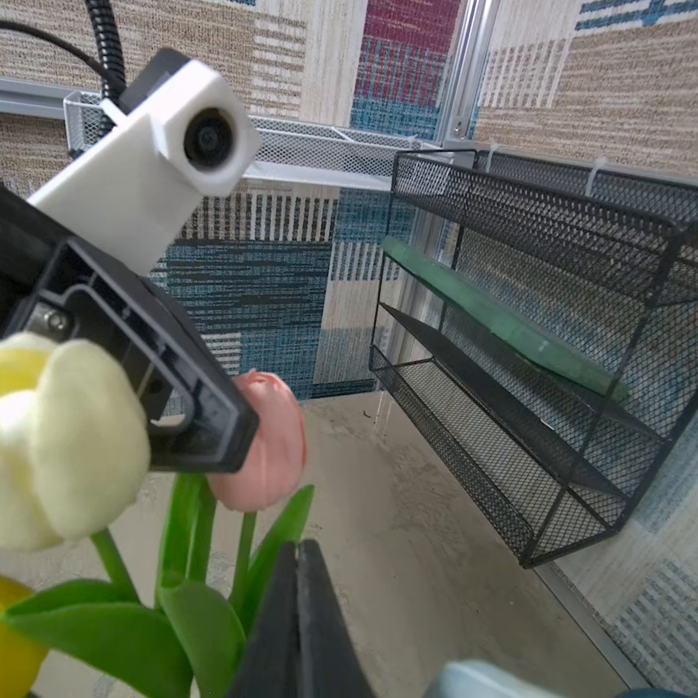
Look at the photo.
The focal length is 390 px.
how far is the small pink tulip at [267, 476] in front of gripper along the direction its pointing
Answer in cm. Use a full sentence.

Counting only the direction the gripper points, the small pink tulip is ahead of the jaw tips by 2.2 cm.

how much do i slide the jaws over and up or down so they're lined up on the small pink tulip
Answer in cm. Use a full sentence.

The lateral and vertical move bringing the gripper in line with the small pink tulip is 0.9 cm left and 0.7 cm up.

